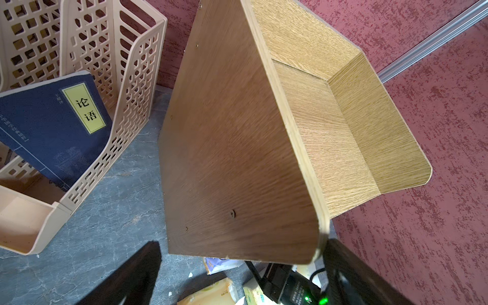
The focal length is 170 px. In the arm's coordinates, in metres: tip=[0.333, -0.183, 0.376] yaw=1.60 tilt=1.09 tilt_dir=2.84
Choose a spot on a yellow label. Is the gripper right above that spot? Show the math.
Yellow label: at (77, 93)
Going straight down, the gripper lands at: (152, 254)
Error right in the picture ~ -0.178 m
Error up in the picture ~ 0.208 m
Picture right, in the arm's axes = (cos(yaw), sin(yaw)) = (cos(1.60), sin(1.60)) = (-0.029, 1.000)
Picture up, in the arm's axes = (-sin(yaw), cos(yaw)) = (-1.000, -0.029)
Move = error right * picture right + error up * picture up = -0.178 * (-0.029, 1.000) + 0.208 * (-1.000, -0.029) = (-0.203, -0.184) m
Target = tip + move = (0.333, -0.183) + (-0.203, -0.184) = (0.130, -0.367) m
Distance to move = sqrt((-0.203)**2 + (-0.184)**2) = 0.274 m
Lined up (within 0.02 m)? 0.274 >= 0.02, so no
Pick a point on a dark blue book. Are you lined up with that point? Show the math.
Dark blue book: at (55, 119)
Going straight down, the gripper lands at: (152, 254)
Error right in the picture ~ -0.195 m
Error up in the picture ~ 0.171 m
Picture right, in the arm's axes = (cos(yaw), sin(yaw)) = (cos(1.60), sin(1.60)) = (-0.029, 1.000)
Picture up, in the arm's axes = (-sin(yaw), cos(yaw)) = (-1.000, -0.029)
Move = error right * picture right + error up * picture up = -0.195 * (-0.029, 1.000) + 0.171 * (-1.000, -0.029) = (-0.165, -0.200) m
Target = tip + move = (0.333, -0.183) + (-0.165, -0.200) = (0.168, -0.383) m
Distance to move = sqrt((-0.165)**2 + (-0.200)**2) = 0.259 m
Lined up (within 0.02 m)? 0.259 >= 0.02, so no
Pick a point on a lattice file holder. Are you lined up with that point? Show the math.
Lattice file holder: at (112, 32)
Going straight down, the gripper lands at: (152, 254)
Error right in the picture ~ -0.161 m
Error up in the picture ~ 0.311 m
Picture right, in the arm's axes = (cos(yaw), sin(yaw)) = (cos(1.60), sin(1.60)) = (-0.029, 1.000)
Picture up, in the arm's axes = (-sin(yaw), cos(yaw)) = (-1.000, -0.029)
Move = error right * picture right + error up * picture up = -0.161 * (-0.029, 1.000) + 0.311 * (-1.000, -0.029) = (-0.306, -0.170) m
Target = tip + move = (0.333, -0.183) + (-0.306, -0.170) = (0.027, -0.353) m
Distance to move = sqrt((-0.306)**2 + (-0.170)**2) = 0.350 m
Lined up (within 0.02 m)? 0.350 >= 0.02, so no
